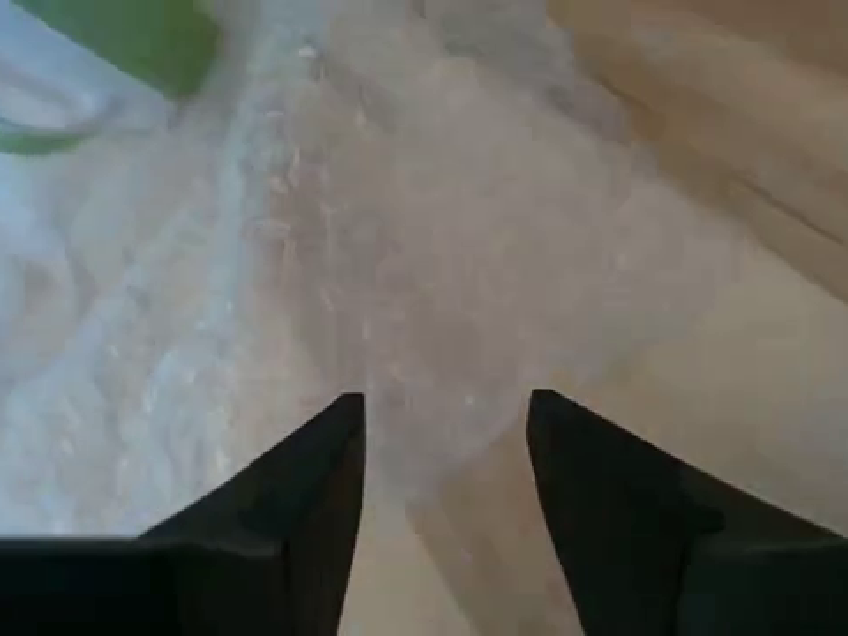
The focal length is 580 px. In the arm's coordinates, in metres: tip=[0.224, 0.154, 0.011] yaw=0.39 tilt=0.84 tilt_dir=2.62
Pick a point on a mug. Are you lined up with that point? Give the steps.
Mug: at (124, 43)
Going straight down, the gripper lands at: (516, 426)
Error right in the picture ≈ -0.139 m
Error up in the picture ≈ 0.148 m
Picture right, in the arm's axes = (cos(yaw), sin(yaw)) = (cos(0.39), sin(0.39)) = (0.925, 0.380)
Picture up, in the arm's axes = (-sin(yaw), cos(yaw)) = (-0.380, 0.925)
Move = error right · picture right + error up · picture up = -0.139 · (0.925, 0.380) + 0.148 · (-0.380, 0.925) = (-0.185, 0.084) m
Target = tip + move = (0.224, 0.154) + (-0.185, 0.084) = (0.039, 0.238) m
Length of the move = √((-0.185)² + 0.084²) = 0.203 m
Lined up (within 0.02 m)? 0.203 ≥ 0.02, so no
